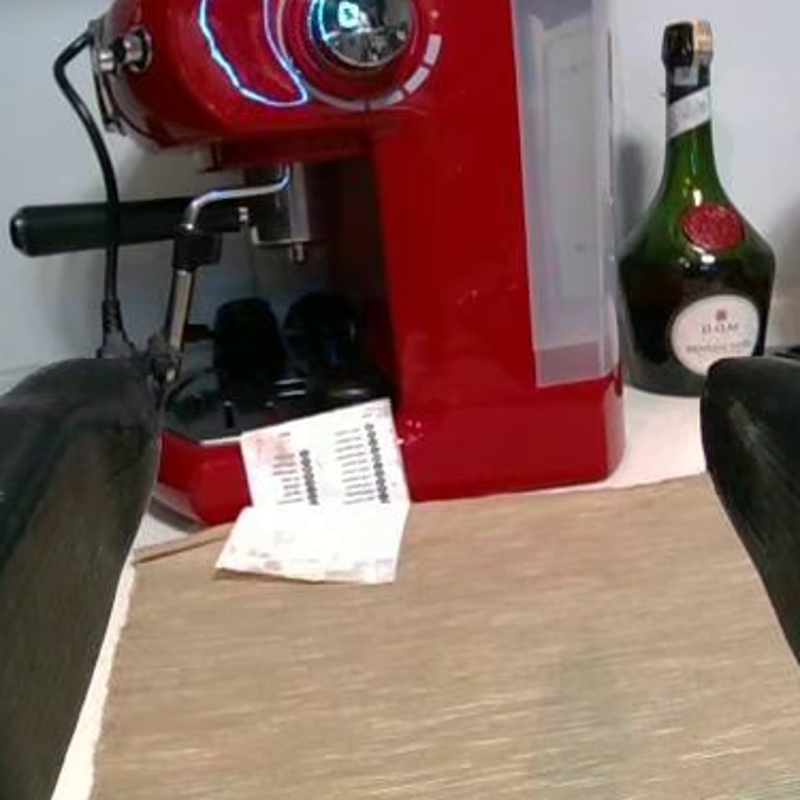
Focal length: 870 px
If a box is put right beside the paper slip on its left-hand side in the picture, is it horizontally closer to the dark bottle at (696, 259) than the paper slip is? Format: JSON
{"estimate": "no"}

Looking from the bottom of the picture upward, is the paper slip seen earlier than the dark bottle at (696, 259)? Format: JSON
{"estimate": "yes"}

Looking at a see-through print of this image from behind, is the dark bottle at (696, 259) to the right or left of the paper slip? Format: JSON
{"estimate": "left"}

